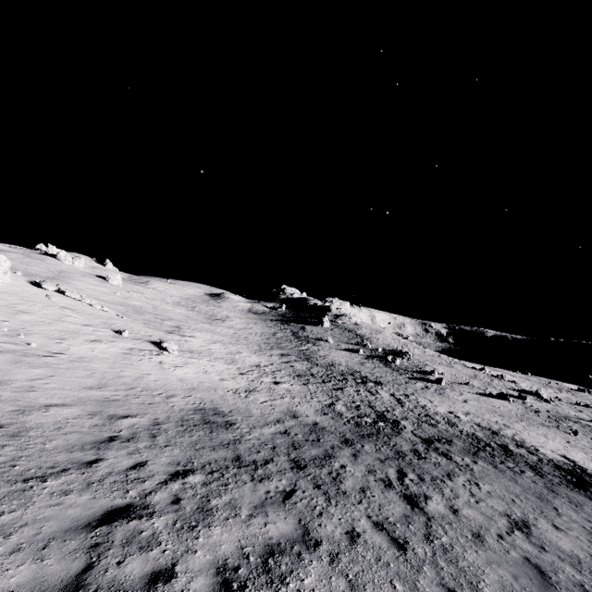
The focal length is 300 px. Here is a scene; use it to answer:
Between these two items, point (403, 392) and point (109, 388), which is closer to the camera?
point (109, 388)

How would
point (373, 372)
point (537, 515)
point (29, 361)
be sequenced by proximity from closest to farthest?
point (537, 515) → point (29, 361) → point (373, 372)

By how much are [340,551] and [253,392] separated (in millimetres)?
15057

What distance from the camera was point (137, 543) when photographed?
5.27m

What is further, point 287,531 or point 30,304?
point 30,304

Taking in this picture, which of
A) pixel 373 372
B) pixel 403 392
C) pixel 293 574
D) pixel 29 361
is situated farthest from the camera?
pixel 373 372

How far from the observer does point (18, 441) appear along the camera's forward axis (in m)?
7.85

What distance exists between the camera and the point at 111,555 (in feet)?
16.1

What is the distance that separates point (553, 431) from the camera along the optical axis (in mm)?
25156

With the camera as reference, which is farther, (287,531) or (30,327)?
(30,327)

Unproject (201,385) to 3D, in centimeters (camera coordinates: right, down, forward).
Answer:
(-609, 573, 1902)

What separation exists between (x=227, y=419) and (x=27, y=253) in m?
69.8

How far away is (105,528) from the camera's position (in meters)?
5.47

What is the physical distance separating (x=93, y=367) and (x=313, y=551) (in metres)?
15.2

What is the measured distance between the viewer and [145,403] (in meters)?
13.6

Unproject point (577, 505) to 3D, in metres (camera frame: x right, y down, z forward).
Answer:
(10.46, 7.78, 10.99)

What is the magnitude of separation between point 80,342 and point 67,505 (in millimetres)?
15943

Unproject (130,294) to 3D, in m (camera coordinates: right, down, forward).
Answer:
(-31.83, -0.27, 57.06)

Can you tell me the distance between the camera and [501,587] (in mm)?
5824

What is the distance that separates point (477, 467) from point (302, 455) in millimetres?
8450

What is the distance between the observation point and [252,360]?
33.1m

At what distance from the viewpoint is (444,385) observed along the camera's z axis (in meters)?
40.0

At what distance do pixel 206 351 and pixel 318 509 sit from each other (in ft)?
81.1
